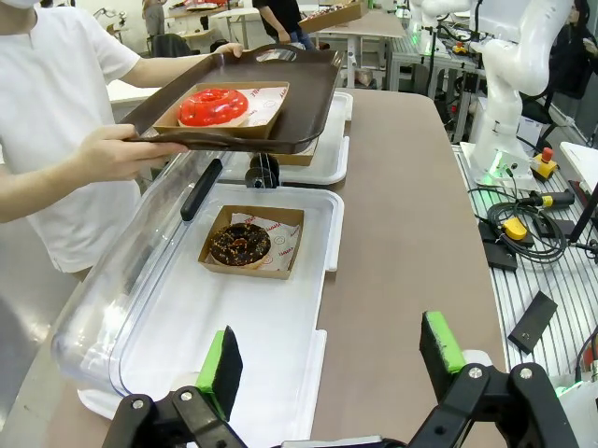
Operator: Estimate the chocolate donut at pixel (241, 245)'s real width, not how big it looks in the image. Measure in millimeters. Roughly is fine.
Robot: 91 millimetres
